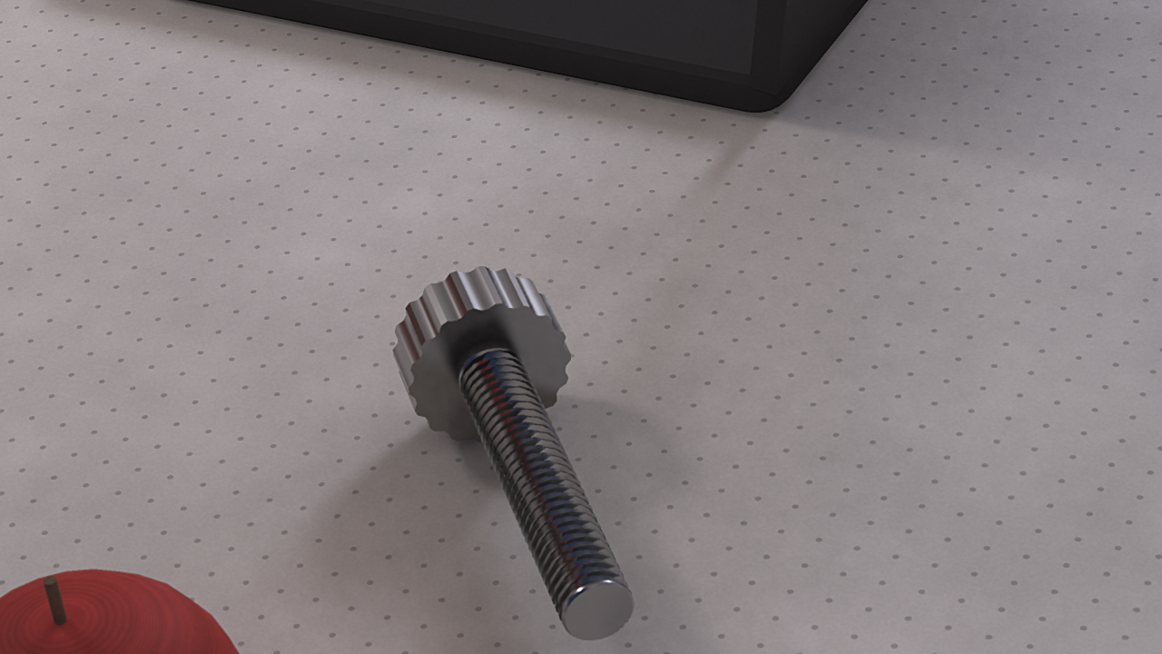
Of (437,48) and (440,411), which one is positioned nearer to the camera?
(440,411)

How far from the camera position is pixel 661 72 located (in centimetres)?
76.1

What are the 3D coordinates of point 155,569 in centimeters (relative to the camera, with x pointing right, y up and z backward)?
(-9.5, -5.4, -62.8)

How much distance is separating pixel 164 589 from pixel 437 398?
0.116m

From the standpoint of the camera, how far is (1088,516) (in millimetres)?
615

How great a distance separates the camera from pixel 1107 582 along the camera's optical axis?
59.7 centimetres

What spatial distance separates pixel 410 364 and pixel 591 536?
0.073 metres

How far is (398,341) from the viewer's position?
25.38 inches

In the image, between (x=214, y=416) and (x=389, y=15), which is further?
(x=389, y=15)

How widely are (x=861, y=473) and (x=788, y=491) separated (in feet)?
0.057

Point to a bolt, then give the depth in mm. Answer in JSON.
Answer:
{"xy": [497, 397], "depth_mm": 625}

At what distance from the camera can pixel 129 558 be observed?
63.2 cm

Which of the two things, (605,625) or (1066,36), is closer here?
(605,625)

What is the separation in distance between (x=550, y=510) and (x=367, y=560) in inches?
2.12

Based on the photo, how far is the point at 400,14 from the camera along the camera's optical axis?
795mm

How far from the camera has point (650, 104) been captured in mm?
765

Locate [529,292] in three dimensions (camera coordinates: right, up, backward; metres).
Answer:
(-0.012, 0.008, -0.646)

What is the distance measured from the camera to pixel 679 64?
0.758m
